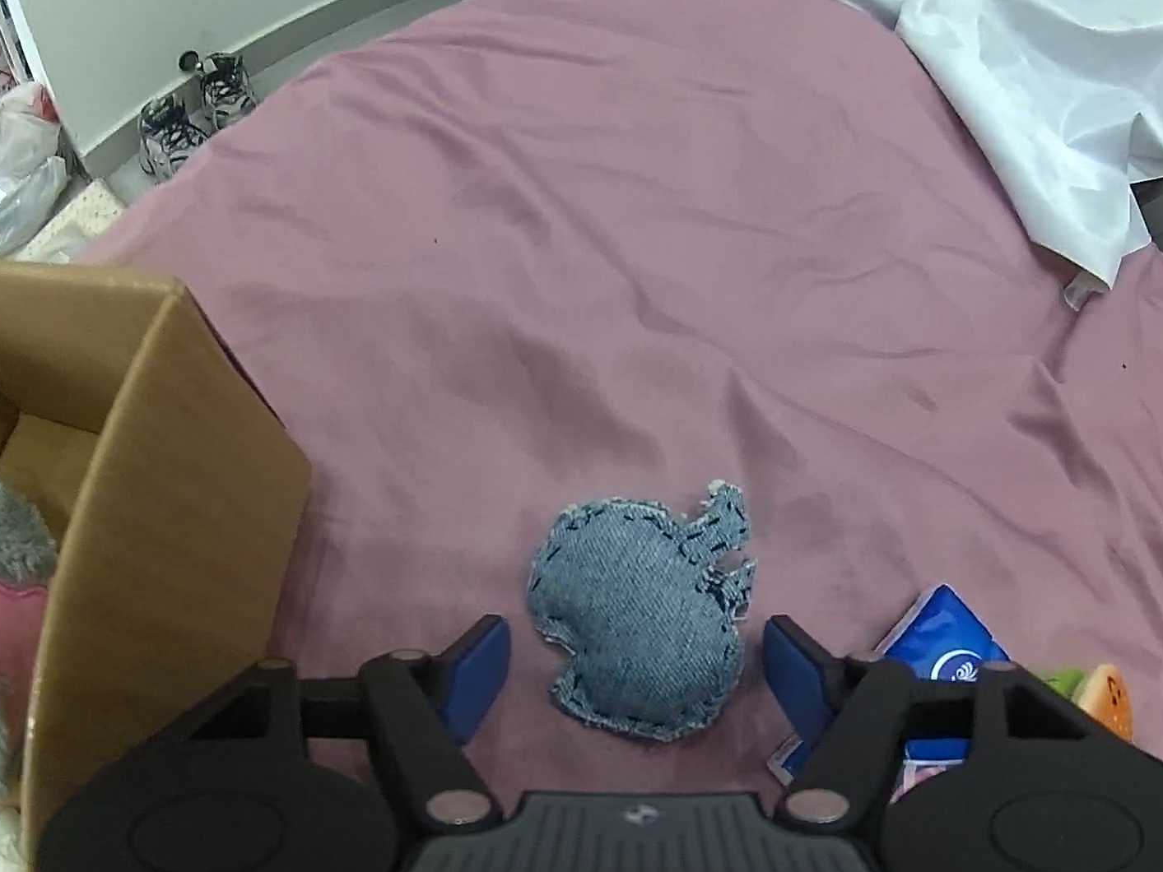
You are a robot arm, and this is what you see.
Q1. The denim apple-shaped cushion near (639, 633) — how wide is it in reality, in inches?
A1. roughly 2.2 inches

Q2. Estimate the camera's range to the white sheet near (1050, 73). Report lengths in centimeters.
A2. roughly 35.3 centimeters

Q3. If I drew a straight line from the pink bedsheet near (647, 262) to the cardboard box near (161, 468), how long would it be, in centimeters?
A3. roughly 16.8 centimeters

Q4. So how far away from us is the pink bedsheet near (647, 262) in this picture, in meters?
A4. roughly 0.207 meters

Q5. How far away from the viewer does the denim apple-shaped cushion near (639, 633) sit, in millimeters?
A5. roughly 146 millimeters

